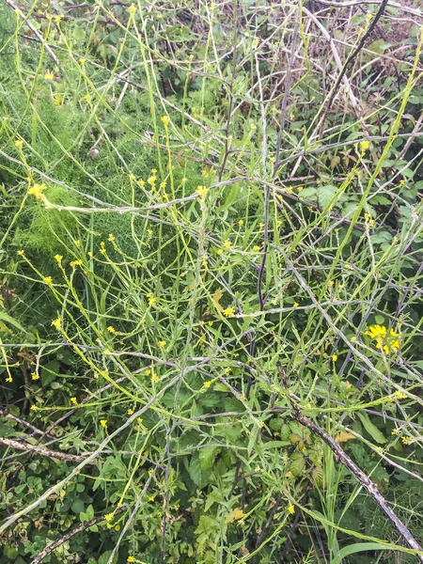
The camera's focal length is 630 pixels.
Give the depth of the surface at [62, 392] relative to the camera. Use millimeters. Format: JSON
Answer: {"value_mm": 1357}
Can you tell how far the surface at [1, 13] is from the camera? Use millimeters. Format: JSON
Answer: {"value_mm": 1479}
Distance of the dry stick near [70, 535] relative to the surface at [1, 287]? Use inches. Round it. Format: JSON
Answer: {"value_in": 20}
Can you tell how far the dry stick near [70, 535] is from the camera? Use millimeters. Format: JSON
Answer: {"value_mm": 1163}
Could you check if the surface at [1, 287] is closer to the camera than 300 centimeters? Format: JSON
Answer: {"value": true}
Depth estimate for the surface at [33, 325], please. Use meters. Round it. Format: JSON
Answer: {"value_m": 1.36}
